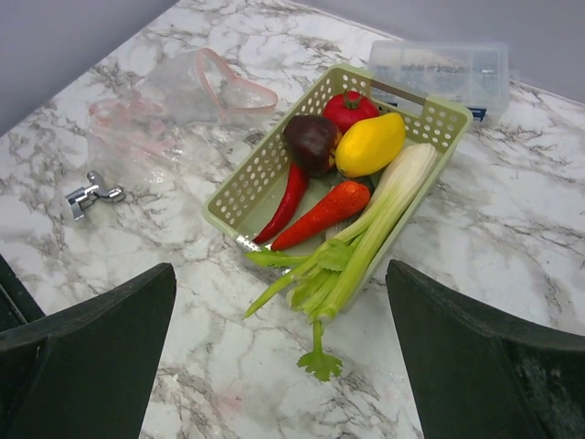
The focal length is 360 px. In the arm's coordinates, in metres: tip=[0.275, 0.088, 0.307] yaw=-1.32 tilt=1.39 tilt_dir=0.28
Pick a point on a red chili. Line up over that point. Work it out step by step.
Red chili: at (297, 183)
Where the gripper would land: (323, 352)
Offset right in the image ≈ -0.030 m
Offset up in the image ≈ 0.231 m
Image right, in the arm's axes = (cos(yaw), sin(yaw)) = (cos(-1.32), sin(-1.32)) = (0.248, -0.969)
Image up, in the arm's axes = (-sin(yaw), cos(yaw)) = (0.969, 0.248)
Move = offset right × image right + offset up × image up = -0.030 × (0.248, -0.969) + 0.231 × (0.969, 0.248) = (0.216, 0.086) m
New position = tip + move = (0.275, 0.088) + (0.216, 0.086) = (0.491, 0.174) m
Length of the move = √(0.216² + 0.086²) = 0.232 m
Lined up already (within 0.02 m)? 0.232 ≥ 0.02, so no
